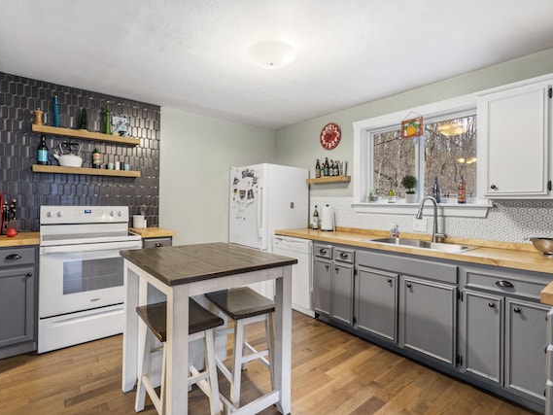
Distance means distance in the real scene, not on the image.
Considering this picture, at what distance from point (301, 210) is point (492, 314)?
2.44 meters

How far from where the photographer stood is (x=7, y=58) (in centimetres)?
249

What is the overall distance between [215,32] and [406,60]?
4.89ft

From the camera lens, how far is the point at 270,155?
478cm

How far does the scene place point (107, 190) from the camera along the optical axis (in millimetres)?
3314

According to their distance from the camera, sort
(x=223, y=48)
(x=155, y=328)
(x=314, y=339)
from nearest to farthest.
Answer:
1. (x=155, y=328)
2. (x=223, y=48)
3. (x=314, y=339)

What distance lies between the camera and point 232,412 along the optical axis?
1.61 meters

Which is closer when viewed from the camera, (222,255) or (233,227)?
(222,255)

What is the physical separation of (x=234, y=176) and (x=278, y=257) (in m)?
2.49

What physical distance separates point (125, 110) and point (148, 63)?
3.57 feet

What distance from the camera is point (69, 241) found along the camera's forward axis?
101 inches

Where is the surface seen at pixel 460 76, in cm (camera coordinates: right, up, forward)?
(163, 116, 267)

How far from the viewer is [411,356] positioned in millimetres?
2439

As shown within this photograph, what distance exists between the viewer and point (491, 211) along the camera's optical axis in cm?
246

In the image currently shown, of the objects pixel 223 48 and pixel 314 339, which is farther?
pixel 314 339

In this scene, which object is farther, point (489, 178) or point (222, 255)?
point (489, 178)

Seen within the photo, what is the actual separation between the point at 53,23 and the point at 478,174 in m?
3.18

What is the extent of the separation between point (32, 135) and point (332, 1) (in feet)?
9.60

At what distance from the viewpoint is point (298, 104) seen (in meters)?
3.53

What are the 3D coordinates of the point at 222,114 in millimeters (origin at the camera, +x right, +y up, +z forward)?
(-705, 1208, 3949)

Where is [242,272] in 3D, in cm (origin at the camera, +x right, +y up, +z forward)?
(-17, -34, 157)

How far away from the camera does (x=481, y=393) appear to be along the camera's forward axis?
2009 millimetres

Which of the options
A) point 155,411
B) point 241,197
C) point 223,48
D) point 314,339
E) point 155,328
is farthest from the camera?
point 241,197
